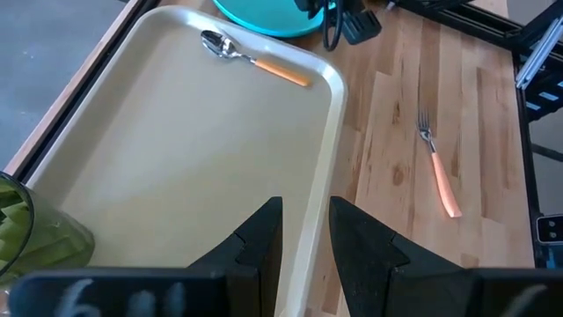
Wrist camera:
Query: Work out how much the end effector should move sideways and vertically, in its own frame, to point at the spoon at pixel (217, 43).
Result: Left by 0.118 m and up by 0.077 m.
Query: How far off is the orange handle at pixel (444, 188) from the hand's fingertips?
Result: 0.441 m.
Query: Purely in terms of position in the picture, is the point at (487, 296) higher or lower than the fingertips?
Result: Lower.
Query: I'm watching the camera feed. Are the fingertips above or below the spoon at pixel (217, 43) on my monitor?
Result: Below.
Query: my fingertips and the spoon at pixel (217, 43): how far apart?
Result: 0.422 m.
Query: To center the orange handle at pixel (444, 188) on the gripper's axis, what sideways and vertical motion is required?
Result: Right by 0.255 m and down by 0.147 m.
